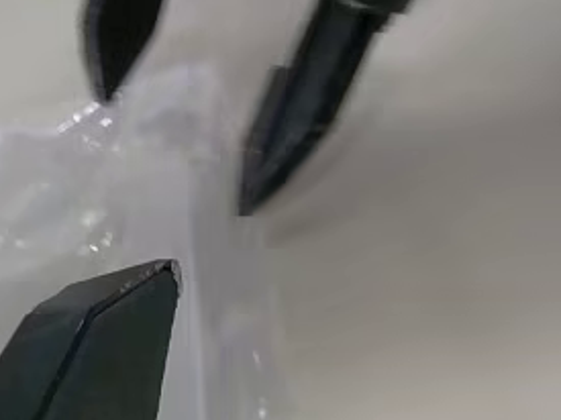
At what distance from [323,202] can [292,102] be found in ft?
0.110

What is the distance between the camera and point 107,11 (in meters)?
0.260

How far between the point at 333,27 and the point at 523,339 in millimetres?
99

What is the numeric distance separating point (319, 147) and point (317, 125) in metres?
0.029

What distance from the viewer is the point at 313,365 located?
0.722 ft

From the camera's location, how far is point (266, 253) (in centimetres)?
24.5

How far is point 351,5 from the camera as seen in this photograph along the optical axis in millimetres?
218

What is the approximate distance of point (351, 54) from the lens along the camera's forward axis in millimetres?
225

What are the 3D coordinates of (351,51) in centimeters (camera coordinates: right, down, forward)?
(2.0, -4.4, 22.5)

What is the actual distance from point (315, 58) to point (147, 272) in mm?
143

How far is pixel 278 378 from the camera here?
222 mm

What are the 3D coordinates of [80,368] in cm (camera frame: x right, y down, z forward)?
(-1.8, 1.4, 7.4)

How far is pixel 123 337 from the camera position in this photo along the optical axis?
0.084 meters

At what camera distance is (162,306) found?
0.322 ft

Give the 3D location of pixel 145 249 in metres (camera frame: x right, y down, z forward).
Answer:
(-0.042, 0.013, 0.262)

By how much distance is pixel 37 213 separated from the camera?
291 millimetres
